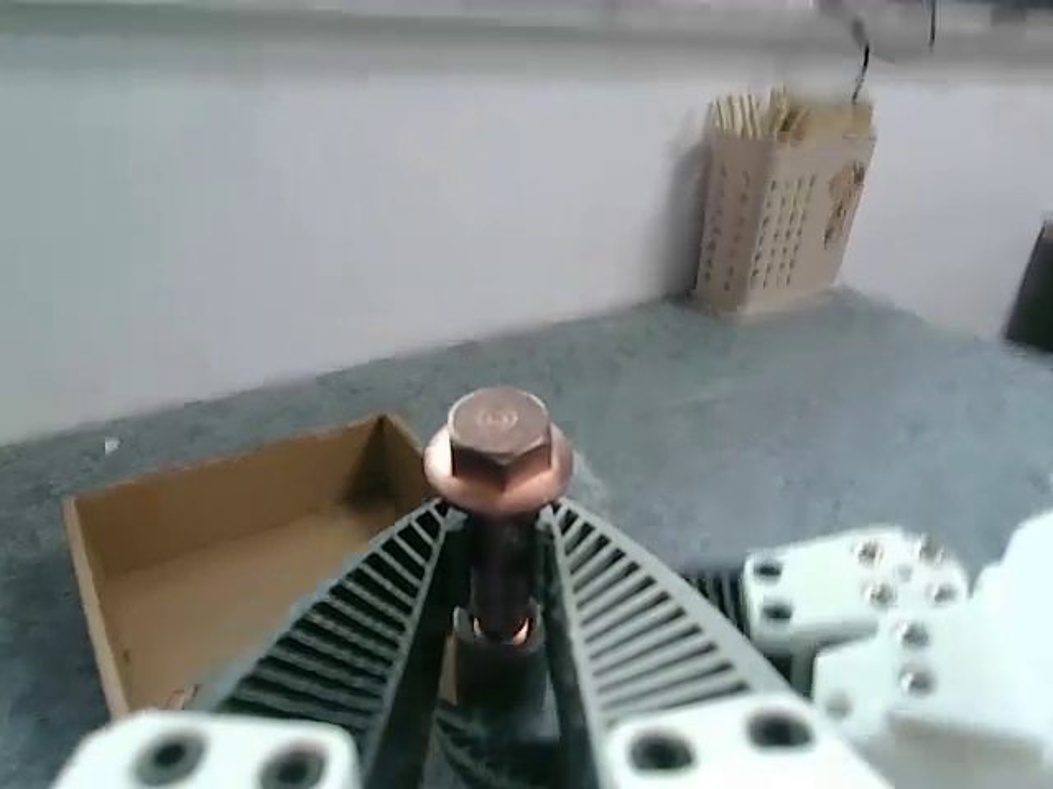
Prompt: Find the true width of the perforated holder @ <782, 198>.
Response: around 5.4 inches

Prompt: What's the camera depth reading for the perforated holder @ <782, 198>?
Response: around 24.2 inches

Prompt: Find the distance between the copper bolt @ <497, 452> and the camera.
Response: around 3.8 inches

